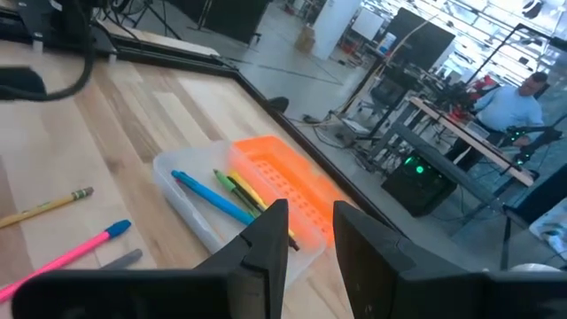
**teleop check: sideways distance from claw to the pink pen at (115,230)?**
Left: 6.9 inches

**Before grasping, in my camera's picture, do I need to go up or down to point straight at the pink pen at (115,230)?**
Down

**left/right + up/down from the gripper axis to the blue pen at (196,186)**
Left: 4.9 inches, down: 4.1 inches

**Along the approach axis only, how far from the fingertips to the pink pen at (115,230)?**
About 5.6 inches

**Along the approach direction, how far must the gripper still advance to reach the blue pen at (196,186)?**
About 9.4 inches

